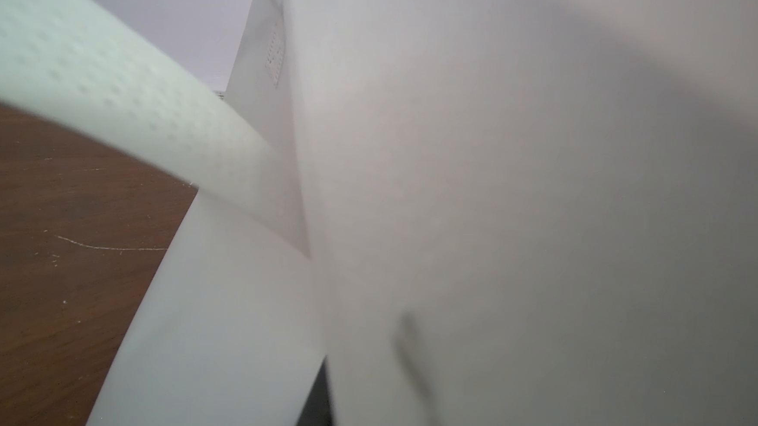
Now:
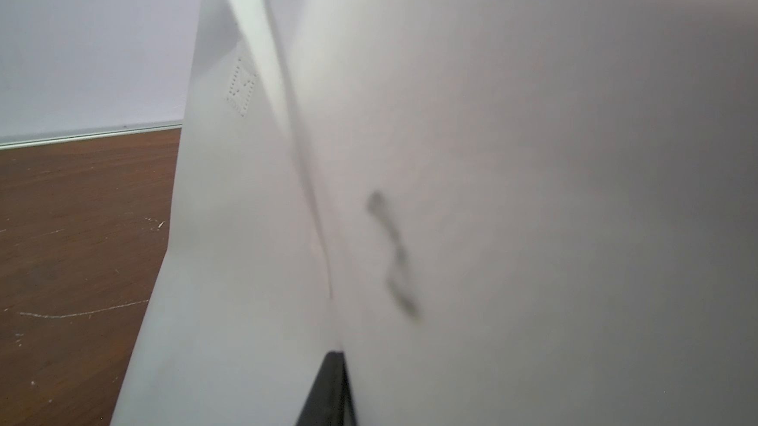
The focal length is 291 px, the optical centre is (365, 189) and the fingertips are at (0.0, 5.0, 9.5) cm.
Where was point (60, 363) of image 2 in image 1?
[91, 290]
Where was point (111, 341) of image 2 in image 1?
[138, 280]
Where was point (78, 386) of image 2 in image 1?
[105, 314]
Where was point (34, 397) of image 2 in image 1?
[65, 315]
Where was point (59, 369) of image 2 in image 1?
[89, 295]
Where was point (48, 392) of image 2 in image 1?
[78, 313]
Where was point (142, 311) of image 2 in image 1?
[156, 266]
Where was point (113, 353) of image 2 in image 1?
[139, 290]
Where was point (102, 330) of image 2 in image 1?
[130, 267]
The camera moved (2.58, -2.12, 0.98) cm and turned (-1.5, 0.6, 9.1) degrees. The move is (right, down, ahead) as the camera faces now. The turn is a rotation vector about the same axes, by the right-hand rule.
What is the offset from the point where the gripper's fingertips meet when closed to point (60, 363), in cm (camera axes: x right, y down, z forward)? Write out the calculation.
Same point in image 1: (91, 290)
Lens distortion: small
With the camera's turn undone = (91, 290) rotated by (1.5, -0.6, -9.1) degrees = (107, 325)
Parallax in x = 107 − 60 = 47 px
Pixels from centre = 107 − 365 = -258 px
Depth = (focal length × move right − pixels from centre × move ahead) ÷ parallax = (291 × 2.58 − (-258) × 0.98) ÷ 47 = (750.78 − (-252.84)) ÷ 47 = 1003.62 ÷ 47 = 21.4 cm
Right of the camera ≈ -22.6 cm
Down from the camera ≈ 12.0 cm
From the fingertips = (right, down, depth) − fingertips = (-22.6, 12.0, 21.4) − (0.0, 5.0, 9.5) = (-22.6, 7.0, 11.9) cm
Between the fingers? no
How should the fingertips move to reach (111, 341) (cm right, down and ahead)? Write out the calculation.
Same point in image 1: (138, 280)
Lens distortion: small
With the camera's turn undone = (138, 280) rotated by (1.5, -0.6, -9.1) degrees = (152, 307)
Parallax in x = 152 − 111 = 41 px
Pixels from centre = 152 − 365 = -213 px
Depth = (focal length × move right − pixels from centre × move ahead) ÷ parallax = (291 × 2.58 − (-213) × 0.98) ÷ 41 = (750.78 − (-208.74)) ÷ 41 = 959.52 ÷ 41 = 23.4 cm
Right of the camera ≈ -20.5 cm
Down from the camera ≈ 11.4 cm
From the fingertips = (right, down, depth) − fingertips = (-20.5, 11.4, 23.4) − (0.0, 5.0, 9.5) = (-20.5, 6.4, 13.9) cm
Between the fingers? no
